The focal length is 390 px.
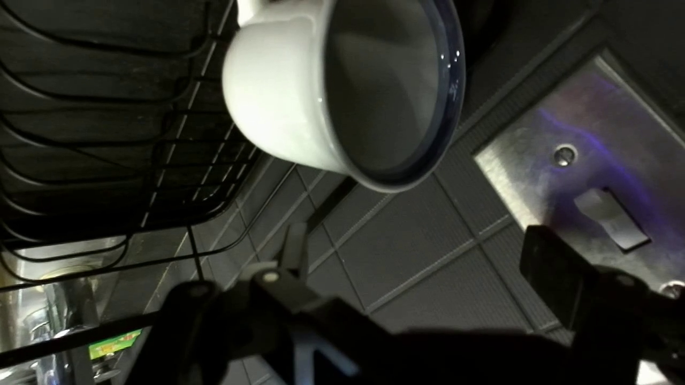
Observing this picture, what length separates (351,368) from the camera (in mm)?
78

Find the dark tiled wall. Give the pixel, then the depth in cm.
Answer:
[422, 272], 22.2 cm

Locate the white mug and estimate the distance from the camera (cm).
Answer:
[283, 93], 14.8 cm

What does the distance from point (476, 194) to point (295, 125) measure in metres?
0.097

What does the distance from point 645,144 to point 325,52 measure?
11.7 centimetres

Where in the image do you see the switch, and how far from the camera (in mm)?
[611, 220], 146 mm

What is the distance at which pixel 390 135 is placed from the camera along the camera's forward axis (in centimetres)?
18.3

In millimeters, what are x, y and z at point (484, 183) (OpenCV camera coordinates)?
(68, -4, 189)

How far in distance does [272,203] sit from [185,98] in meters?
0.128

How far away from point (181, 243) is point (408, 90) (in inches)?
15.65

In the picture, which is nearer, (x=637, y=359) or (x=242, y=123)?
(x=637, y=359)

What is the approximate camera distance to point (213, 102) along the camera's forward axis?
244 millimetres

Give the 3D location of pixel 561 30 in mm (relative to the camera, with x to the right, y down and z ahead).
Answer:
(88, -66, 159)

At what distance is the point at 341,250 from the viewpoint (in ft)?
0.897

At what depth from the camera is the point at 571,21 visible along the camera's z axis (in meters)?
0.155

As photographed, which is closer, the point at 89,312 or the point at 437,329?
the point at 437,329

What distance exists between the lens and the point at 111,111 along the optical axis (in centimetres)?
21.6

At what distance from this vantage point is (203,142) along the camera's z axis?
27.2 centimetres

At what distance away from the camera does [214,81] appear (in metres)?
0.226

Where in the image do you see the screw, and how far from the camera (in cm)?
[564, 155], 15.9 cm

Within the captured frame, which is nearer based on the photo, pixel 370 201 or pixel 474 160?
pixel 474 160

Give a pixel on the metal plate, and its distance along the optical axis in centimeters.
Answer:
(605,122), 14.8 centimeters
